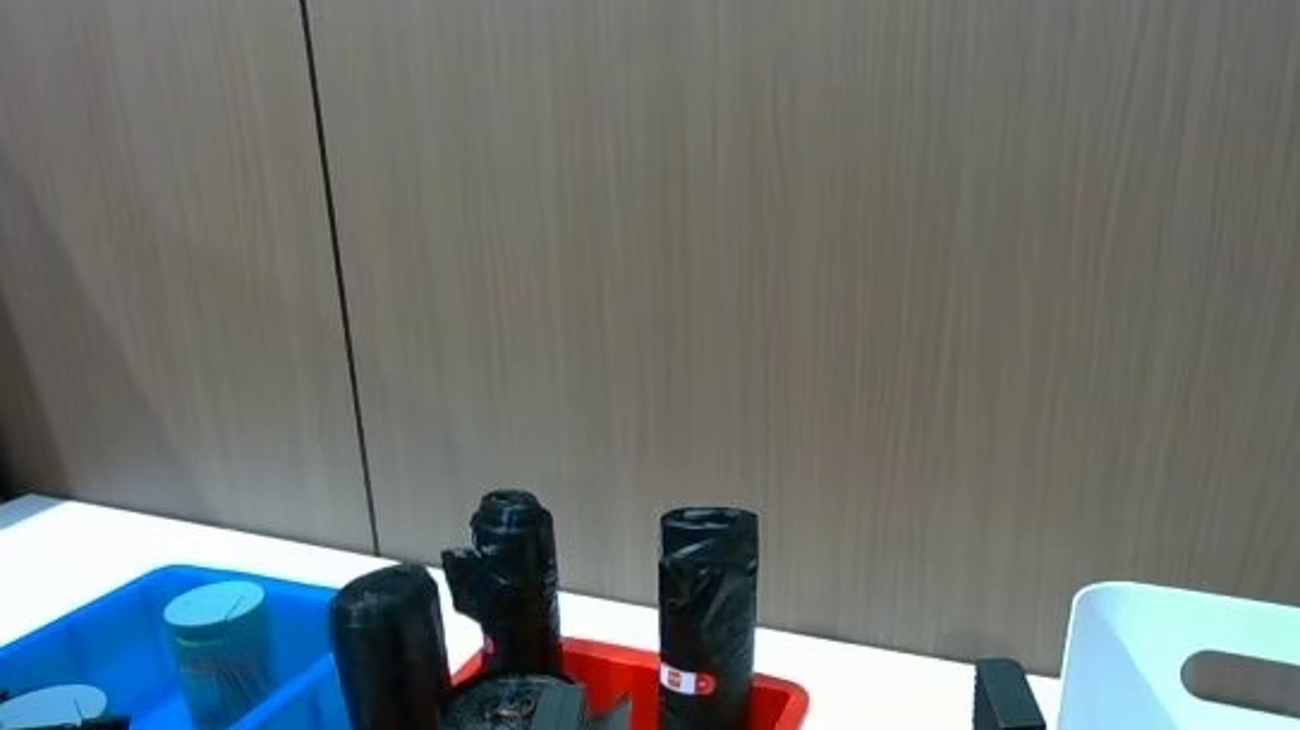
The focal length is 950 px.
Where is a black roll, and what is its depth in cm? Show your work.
Pixel: (709, 546)
Edges: (661, 679), (750, 679)
Span in the image = 750 - 661 = 89 px
Actual span: about 4.1 cm
Distance from the camera = focal length * actual span / span in the image = 950 * 4.1 / 89 = 43.8 cm
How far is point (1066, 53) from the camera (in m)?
0.493
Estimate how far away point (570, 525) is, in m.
0.680
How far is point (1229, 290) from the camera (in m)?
0.502
